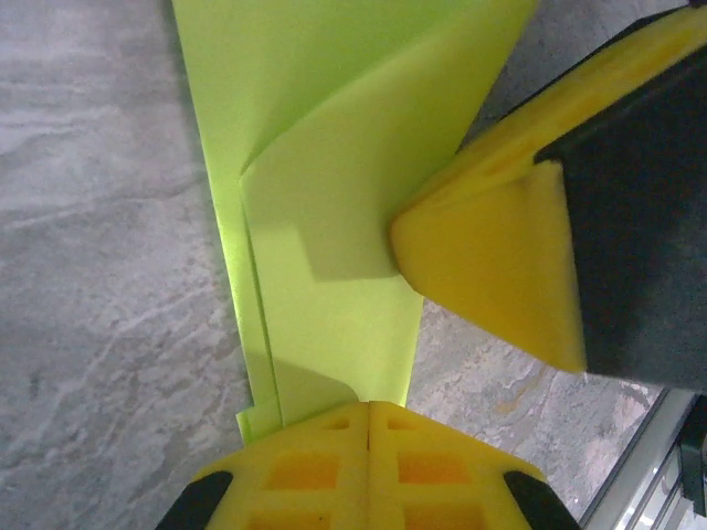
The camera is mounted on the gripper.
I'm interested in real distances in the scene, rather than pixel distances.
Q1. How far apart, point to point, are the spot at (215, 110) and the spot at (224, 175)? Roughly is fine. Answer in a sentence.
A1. The segment joining the spot at (215, 110) and the spot at (224, 175) has a length of 1 cm.

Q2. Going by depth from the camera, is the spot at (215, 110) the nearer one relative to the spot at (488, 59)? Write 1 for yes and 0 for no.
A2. 1

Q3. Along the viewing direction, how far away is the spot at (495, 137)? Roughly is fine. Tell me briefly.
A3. The spot at (495, 137) is at a depth of 9 cm.

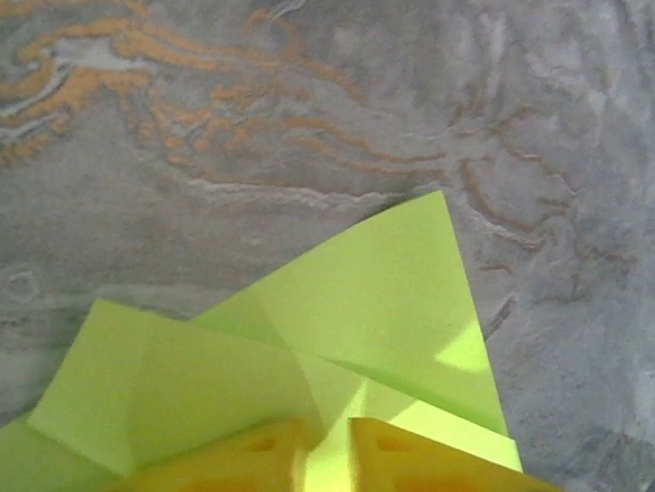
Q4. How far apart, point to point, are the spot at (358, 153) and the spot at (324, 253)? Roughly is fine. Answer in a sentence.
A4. The segment joining the spot at (358, 153) and the spot at (324, 253) has a length of 2 cm.

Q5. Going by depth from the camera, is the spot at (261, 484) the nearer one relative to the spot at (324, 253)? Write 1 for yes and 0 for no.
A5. 1

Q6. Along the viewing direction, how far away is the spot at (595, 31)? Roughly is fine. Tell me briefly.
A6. The spot at (595, 31) is at a depth of 14 cm.

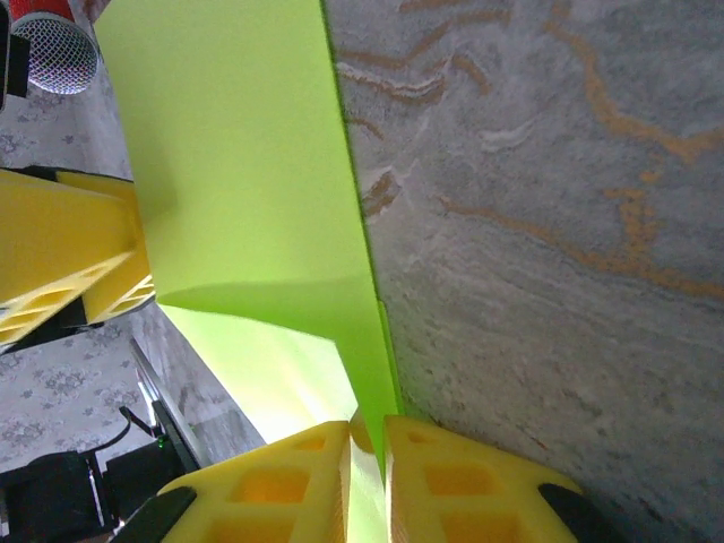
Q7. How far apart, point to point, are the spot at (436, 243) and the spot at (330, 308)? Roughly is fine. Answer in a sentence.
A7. The segment joining the spot at (436, 243) and the spot at (330, 308) has a length of 4 cm.

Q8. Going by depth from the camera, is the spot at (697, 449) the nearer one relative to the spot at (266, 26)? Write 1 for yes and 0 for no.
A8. 1

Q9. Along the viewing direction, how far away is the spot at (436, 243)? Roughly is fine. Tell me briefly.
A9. The spot at (436, 243) is at a depth of 8 cm.

